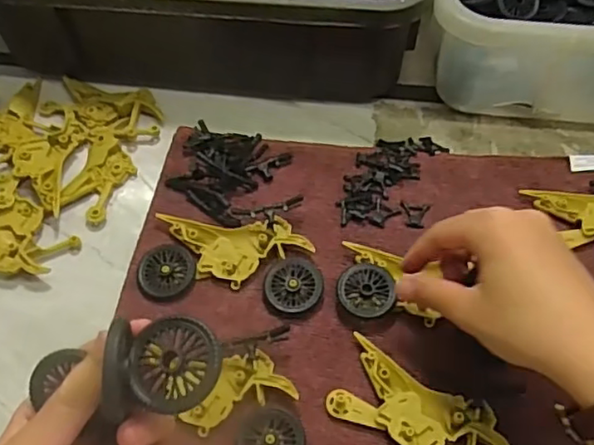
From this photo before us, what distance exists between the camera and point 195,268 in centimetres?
39.9

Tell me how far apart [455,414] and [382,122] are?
23.4 centimetres

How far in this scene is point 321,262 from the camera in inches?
15.60

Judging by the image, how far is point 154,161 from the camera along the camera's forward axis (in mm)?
458

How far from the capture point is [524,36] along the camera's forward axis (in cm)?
40.3

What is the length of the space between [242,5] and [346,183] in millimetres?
141

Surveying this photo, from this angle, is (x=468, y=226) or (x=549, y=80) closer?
(x=468, y=226)

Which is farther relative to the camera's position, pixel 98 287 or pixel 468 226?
pixel 98 287

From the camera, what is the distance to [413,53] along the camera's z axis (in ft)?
1.647

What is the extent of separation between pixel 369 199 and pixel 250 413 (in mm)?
169

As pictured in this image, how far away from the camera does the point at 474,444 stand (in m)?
0.335

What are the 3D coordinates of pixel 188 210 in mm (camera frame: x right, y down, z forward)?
(-76, -8, 425)

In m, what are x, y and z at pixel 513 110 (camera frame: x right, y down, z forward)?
(0.168, -0.087, 0.472)

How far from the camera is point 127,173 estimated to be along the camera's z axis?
450 millimetres

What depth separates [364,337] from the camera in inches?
14.54

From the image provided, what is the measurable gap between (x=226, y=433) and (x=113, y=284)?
5.07 inches

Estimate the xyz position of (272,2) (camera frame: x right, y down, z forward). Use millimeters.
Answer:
(-17, -146, 404)

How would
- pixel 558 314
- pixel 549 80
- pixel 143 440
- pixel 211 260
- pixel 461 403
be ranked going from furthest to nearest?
pixel 549 80 > pixel 211 260 > pixel 461 403 > pixel 558 314 > pixel 143 440

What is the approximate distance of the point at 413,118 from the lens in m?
0.484

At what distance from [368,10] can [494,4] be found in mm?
168

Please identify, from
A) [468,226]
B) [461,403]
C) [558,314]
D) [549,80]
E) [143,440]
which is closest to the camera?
[143,440]

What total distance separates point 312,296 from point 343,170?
0.107 m
